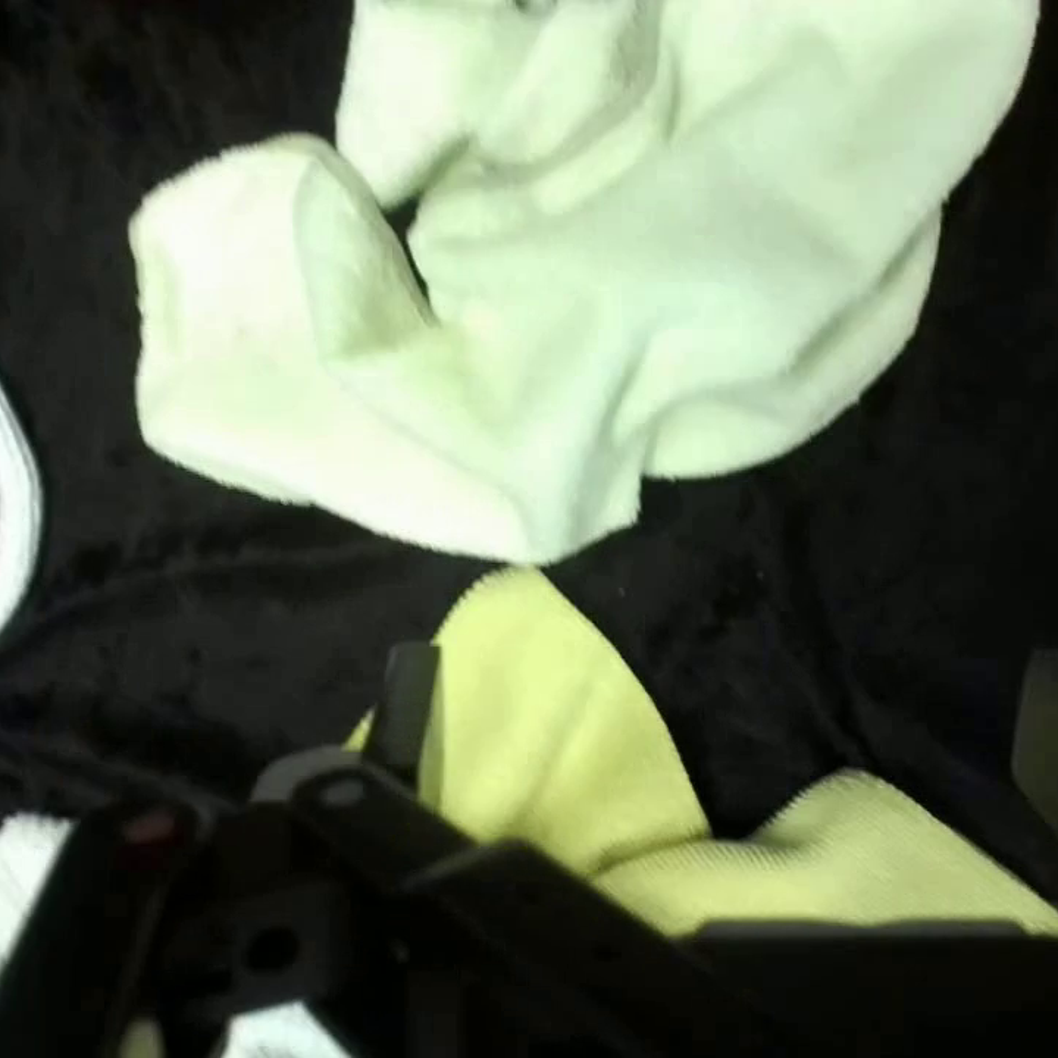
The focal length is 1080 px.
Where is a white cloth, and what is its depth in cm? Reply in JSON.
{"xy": [681, 159], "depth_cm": 23.9}
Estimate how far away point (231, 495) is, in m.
0.342
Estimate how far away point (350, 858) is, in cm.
10.4
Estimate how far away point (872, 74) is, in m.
0.243
